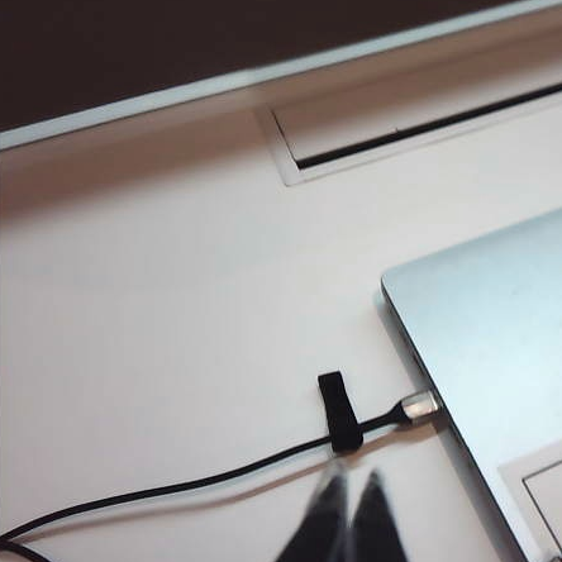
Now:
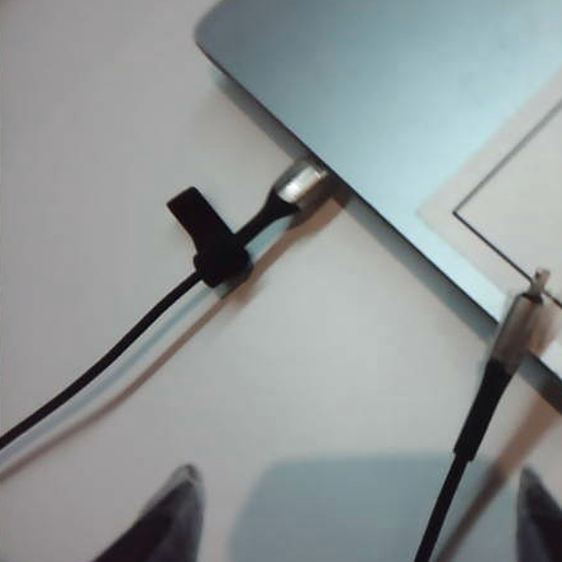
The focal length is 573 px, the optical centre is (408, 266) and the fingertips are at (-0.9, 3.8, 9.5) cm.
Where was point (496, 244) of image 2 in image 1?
[544, 514]
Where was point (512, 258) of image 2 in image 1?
[552, 529]
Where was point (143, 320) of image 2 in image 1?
[276, 456]
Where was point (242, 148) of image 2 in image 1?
[379, 359]
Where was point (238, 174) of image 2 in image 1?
[371, 375]
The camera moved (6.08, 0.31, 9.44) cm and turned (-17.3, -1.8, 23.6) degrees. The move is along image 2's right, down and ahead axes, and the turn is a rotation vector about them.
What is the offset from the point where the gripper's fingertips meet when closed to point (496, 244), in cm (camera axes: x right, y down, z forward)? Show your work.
Same point in image 1: (544, 514)
Lens distortion: small
Without the rotation = (544, 514) rotated by (17.3, 1.8, -23.6) degrees = (603, 260)
Disparity in x = 603 - 496 = 107 px
Pixels from centre = 603 - 408 = 195 px
Depth = (focal length * move right - pixels from centre * move ahead) / disparity = (573 * 6.08 - 195 * 9.44) / 107 = (3483.84 - 1840.8) / 107 = 1643.04 / 107 = 15.4 cm
Right of the camera = (x - centre x) * depth / focal length = (496 - 408) * 15.4 / 573 = 2.4 cm
Down from the camera = (y - centre y) * depth / focal length = (244 - 266) * 15.4 / 573 = -0.6 cm
From the fingertips = (right, down, depth) - fingertips = (2.4, -0.6, 15.4) - (-0.9, 3.8, 9.5) = (3.3, -4.4, 5.9) cm
Between the fingers? no
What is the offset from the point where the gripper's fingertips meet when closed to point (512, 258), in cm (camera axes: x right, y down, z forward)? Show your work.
Same point in image 1: (552, 529)
Lens distortion: small
Without the rotation = (552, 529) rotated by (17.3, 1.8, -23.6) degrees = (614, 270)
Disparity in x = 614 - 512 = 102 px
Pixels from centre = 614 - 408 = 206 px
Depth = (focal length * move right - pixels from centre * move ahead) / disparity = (573 * 6.08 - 206 * 9.44) / 102 = (3483.84 - 1944.64) / 102 = 1539.2 / 102 = 15.1 cm
Right of the camera = (x - centre x) * depth / focal length = (512 - 408) * 15.1 / 573 = 2.7 cm
Down from the camera = (y - centre y) * depth / focal length = (258 - 266) * 15.1 / 573 = -0.2 cm
From the fingertips = (right, down, depth) - fingertips = (2.7, -0.2, 15.1) - (-0.9, 3.8, 9.5) = (3.6, -4.0, 5.6) cm
Between the fingers? no
